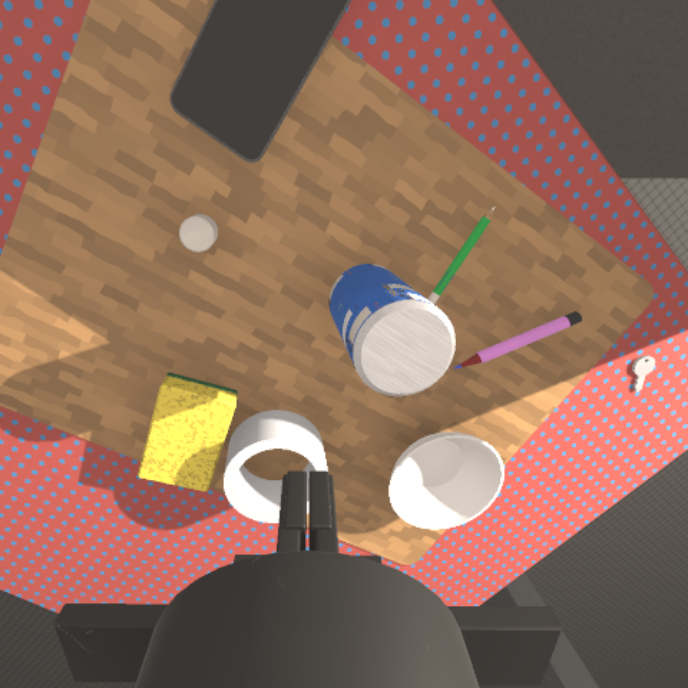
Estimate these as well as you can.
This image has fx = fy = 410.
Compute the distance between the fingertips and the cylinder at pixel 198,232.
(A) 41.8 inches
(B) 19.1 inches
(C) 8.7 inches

(C) 8.7 inches

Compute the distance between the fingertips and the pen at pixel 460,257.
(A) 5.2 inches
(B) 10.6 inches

(B) 10.6 inches

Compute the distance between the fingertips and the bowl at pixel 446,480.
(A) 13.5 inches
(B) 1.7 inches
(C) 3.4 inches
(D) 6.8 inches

(A) 13.5 inches

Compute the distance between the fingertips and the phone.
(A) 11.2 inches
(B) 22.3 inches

(A) 11.2 inches

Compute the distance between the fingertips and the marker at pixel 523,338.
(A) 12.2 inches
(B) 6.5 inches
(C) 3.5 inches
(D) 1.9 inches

(A) 12.2 inches

